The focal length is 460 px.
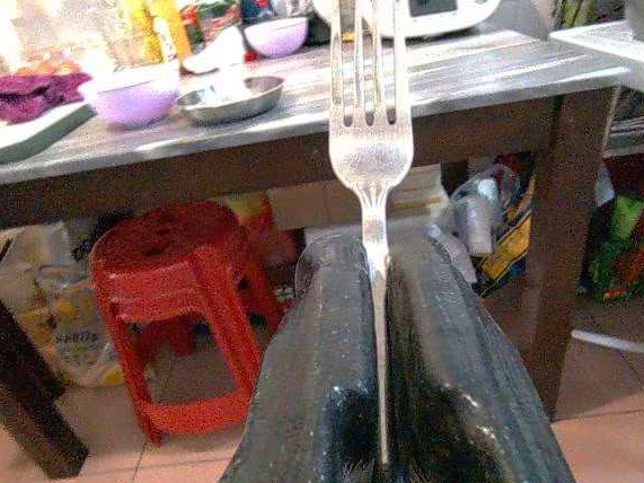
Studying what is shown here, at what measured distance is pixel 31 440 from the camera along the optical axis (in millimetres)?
926

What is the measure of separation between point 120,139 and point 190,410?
22.21 inches

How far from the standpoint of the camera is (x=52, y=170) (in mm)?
572

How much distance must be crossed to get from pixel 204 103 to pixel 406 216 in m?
0.632

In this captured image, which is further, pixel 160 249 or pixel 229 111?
pixel 160 249

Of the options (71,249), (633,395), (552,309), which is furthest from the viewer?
(71,249)

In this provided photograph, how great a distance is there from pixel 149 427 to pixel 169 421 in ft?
0.313

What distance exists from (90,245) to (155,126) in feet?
2.333

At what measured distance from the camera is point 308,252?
0.093 meters

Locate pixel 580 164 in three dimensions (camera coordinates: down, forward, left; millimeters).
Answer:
(-103, 602, -344)

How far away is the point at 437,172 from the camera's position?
1.121 metres

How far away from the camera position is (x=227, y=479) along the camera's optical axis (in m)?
0.053

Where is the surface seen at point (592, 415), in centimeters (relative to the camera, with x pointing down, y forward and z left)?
(35.1, 91.4, -54.6)

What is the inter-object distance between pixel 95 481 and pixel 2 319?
1.307 ft

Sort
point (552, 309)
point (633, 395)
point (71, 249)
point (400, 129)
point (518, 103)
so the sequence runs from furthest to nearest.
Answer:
point (71, 249), point (633, 395), point (552, 309), point (518, 103), point (400, 129)

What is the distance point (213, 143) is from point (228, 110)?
48 mm

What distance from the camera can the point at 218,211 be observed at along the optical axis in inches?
37.19

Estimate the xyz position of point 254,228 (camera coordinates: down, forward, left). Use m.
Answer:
(-0.034, 1.189, 0.175)

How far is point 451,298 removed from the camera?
0.070 m

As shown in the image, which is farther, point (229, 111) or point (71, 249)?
point (71, 249)

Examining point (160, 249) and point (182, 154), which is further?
point (160, 249)

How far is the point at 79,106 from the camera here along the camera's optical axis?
74.0cm

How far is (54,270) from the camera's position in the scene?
3.661 feet
